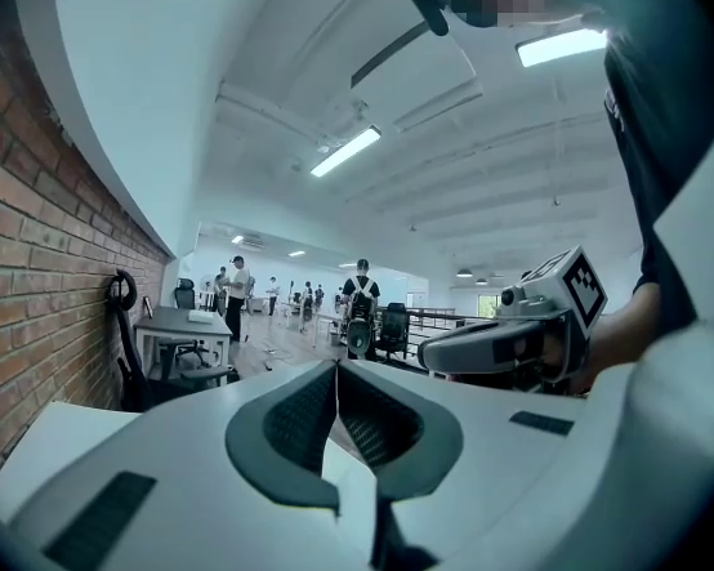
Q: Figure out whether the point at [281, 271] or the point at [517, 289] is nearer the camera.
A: The point at [517, 289].
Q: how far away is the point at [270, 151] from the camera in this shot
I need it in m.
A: I'd say 2.27m.
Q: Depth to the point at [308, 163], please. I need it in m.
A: It's 2.57m away.
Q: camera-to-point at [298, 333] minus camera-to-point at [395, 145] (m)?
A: 2.55m farther.
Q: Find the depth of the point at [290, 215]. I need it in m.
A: It's 3.27m away.
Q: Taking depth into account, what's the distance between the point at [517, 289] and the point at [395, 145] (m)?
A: ~3.09m
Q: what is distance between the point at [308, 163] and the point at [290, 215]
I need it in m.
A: Around 1.04m, point to point.
